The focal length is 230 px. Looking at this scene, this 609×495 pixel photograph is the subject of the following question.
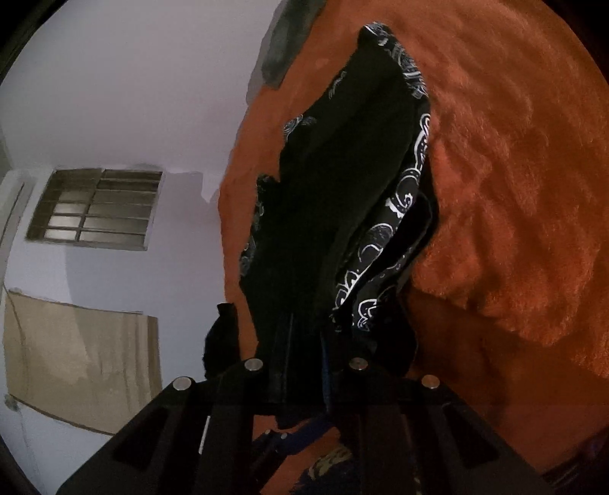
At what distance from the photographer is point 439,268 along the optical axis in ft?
0.539

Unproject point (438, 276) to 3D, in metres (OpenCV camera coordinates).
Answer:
(0.108, 0.018, 0.165)

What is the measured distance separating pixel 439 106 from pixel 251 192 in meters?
0.611

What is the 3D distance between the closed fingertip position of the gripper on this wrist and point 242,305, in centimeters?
66.4

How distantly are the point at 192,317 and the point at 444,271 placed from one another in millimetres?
1039

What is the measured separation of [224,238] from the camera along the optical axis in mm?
1060

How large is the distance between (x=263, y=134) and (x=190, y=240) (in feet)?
2.244

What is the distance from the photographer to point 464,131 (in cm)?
13.4

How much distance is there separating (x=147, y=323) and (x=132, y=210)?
0.582 m

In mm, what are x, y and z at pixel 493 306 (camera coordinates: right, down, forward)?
(132, 37, 119)

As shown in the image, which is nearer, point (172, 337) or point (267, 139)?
point (267, 139)

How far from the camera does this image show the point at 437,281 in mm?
165

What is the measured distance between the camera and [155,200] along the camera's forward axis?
1017 mm

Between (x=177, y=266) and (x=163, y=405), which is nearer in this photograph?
(x=163, y=405)

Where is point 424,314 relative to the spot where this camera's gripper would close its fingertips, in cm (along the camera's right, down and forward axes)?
(10.1, 1.5, 4.6)

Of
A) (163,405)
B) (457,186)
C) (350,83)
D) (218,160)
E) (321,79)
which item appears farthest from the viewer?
(218,160)

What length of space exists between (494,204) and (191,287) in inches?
43.79

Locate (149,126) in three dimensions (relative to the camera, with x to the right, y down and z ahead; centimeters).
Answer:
(-74.8, -61.6, 80.3)

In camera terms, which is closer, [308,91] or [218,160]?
[308,91]

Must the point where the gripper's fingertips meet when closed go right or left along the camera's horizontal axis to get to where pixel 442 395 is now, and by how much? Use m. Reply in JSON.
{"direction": "right", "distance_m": 0.043}

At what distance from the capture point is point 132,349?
0.694 meters

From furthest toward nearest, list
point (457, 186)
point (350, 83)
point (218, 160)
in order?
point (218, 160) > point (350, 83) > point (457, 186)

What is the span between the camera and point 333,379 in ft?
0.230

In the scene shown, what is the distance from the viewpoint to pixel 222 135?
3.290 ft

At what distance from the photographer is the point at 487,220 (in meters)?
0.126

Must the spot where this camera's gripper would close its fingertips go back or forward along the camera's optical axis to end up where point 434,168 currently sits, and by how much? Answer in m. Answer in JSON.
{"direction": "forward", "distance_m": 0.037}

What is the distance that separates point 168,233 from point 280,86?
0.865 meters
